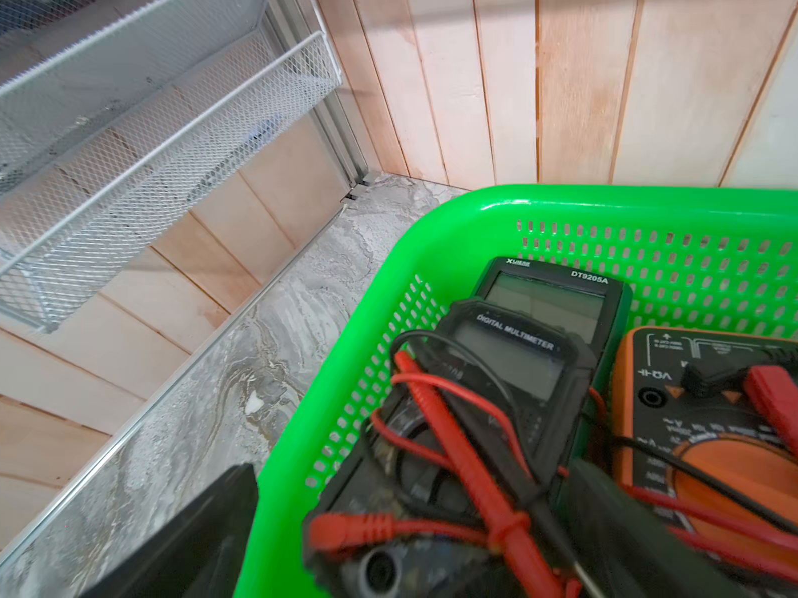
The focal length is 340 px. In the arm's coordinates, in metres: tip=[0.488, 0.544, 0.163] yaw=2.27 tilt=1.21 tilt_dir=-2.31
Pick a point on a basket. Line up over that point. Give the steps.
Basket: pixel (630, 203)
Going straight down, the gripper lands at: (495, 551)
Error right in the picture ~ 0.109 m
Error up in the picture ~ 0.129 m
Picture right, in the arm's axes = (cos(yaw), sin(yaw)) = (cos(2.27), sin(2.27)) = (-0.644, 0.765)
Picture up, in the arm's axes = (-sin(yaw), cos(yaw)) = (-0.765, -0.644)
Move = error right * picture right + error up * picture up = 0.109 * (-0.644, 0.765) + 0.129 * (-0.765, -0.644) = (-0.169, 0.000) m
Goal = tip + move = (0.488, 0.544) + (-0.169, 0.000) = (0.319, 0.544) m
Length of the move = sqrt((-0.169)**2 + 0.000**2) = 0.169 m
Already lined up (within 0.02 m)? 0.169 >= 0.02, so no
